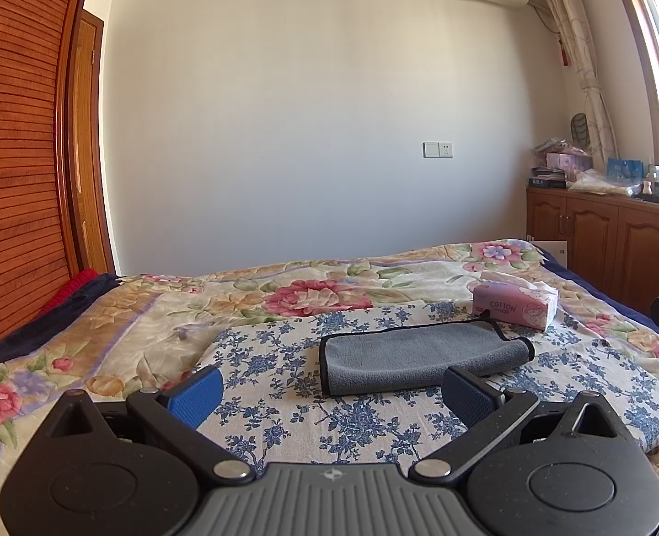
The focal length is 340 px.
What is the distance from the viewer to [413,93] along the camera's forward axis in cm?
171.4

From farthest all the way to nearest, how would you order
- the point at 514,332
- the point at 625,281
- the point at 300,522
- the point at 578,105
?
the point at 578,105 → the point at 625,281 → the point at 514,332 → the point at 300,522

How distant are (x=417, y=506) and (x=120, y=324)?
803 mm

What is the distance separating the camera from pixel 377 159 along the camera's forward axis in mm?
1802

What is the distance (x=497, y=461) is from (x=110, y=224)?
7.377ft

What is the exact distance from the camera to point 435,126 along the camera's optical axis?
176.2 centimetres

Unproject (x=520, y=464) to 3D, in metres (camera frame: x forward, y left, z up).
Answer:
(0.055, -0.040, -0.041)

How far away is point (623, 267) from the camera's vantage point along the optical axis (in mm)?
1078

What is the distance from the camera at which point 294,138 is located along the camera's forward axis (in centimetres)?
175.9

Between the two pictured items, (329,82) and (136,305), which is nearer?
(136,305)

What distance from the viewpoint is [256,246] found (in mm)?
1888

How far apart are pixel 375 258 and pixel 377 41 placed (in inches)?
53.68

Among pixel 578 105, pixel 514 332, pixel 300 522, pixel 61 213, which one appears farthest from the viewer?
pixel 578 105

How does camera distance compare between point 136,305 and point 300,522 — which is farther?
point 136,305

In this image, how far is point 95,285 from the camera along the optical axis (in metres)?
0.841

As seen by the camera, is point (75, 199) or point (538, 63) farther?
point (538, 63)

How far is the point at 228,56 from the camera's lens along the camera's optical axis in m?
1.612

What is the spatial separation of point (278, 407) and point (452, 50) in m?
2.098

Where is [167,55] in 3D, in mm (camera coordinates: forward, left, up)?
(1573, 966, 1288)

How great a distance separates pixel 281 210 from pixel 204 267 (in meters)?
0.562

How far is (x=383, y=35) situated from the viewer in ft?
5.314

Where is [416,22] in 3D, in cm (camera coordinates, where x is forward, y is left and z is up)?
(159.6, -50.5, 147.5)

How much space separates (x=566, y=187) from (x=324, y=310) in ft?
5.188
